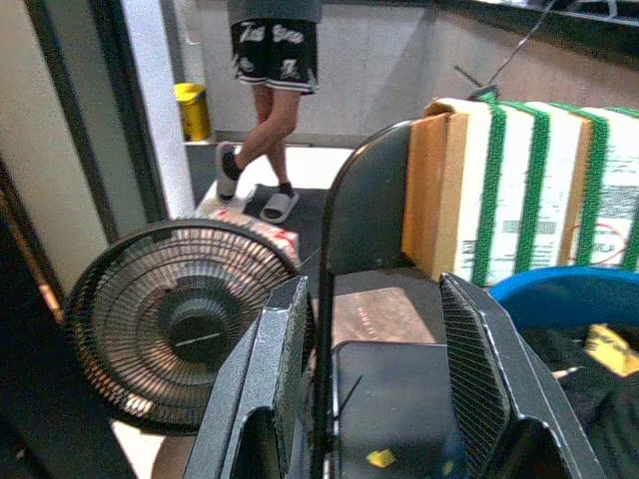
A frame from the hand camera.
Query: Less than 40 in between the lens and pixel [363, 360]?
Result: Yep
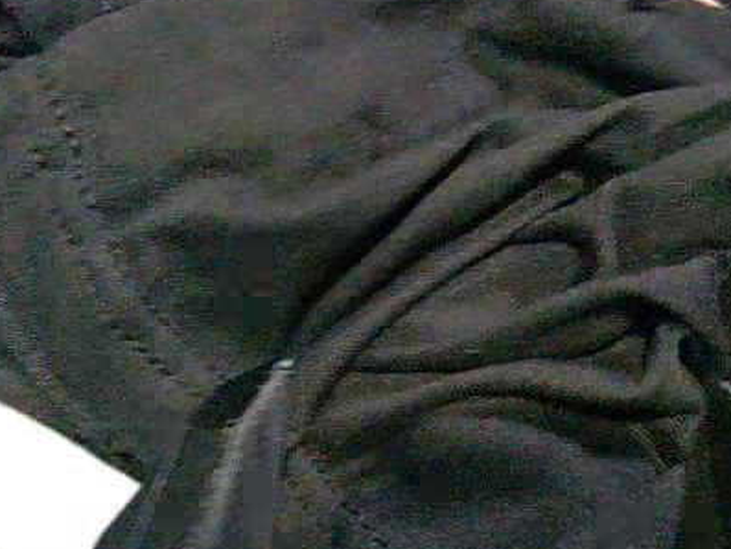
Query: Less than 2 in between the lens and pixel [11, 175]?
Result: Nope
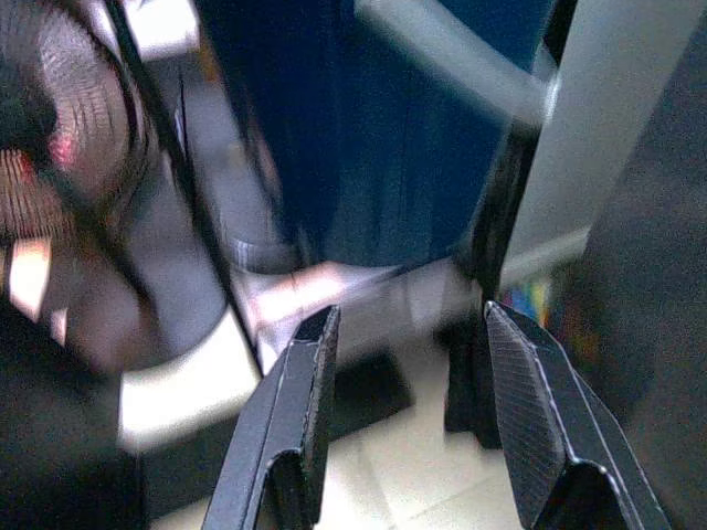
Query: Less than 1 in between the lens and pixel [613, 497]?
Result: Nope
